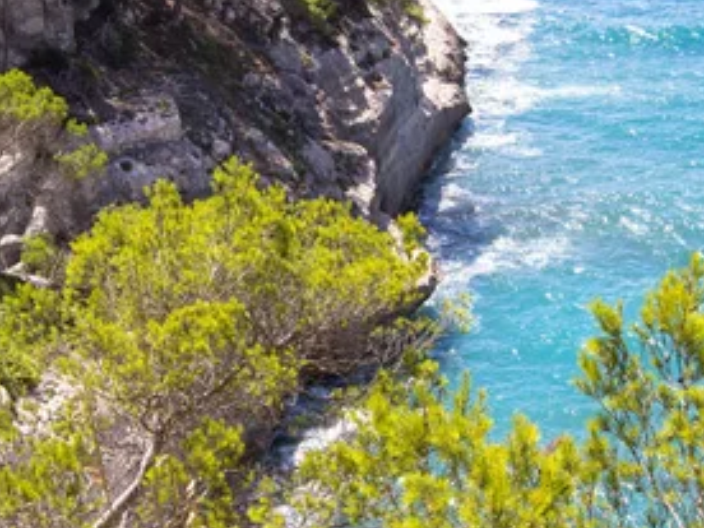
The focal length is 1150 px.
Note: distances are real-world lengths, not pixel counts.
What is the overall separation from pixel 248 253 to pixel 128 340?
2.17 m

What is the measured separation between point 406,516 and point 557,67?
4327 centimetres

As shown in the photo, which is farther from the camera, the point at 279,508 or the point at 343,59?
the point at 343,59

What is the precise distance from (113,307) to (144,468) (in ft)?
8.79

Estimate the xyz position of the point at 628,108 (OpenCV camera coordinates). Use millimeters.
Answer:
(11138, -6276, 46354)

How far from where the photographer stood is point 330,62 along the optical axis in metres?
40.3

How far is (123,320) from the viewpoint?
583 inches

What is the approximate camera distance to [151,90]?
1338 inches

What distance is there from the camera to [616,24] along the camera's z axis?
54.7m

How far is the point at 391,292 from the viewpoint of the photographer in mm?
15532

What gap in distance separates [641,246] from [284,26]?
14.7 m

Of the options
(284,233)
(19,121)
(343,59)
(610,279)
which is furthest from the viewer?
(343,59)

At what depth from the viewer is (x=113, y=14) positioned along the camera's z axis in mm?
36472

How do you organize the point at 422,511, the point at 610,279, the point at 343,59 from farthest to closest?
1. the point at 343,59
2. the point at 610,279
3. the point at 422,511

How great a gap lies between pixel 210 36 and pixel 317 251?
2441cm

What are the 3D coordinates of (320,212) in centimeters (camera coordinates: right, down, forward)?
(-48, -77, 1728)

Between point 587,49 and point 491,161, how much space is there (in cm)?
1289

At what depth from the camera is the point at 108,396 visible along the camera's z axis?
47.8 ft

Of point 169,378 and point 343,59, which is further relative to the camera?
point 343,59

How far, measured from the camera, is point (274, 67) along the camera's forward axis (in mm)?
39183

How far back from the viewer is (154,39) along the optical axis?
121 feet

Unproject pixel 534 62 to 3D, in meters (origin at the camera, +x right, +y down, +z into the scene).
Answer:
(8.16, -9.04, 51.40)
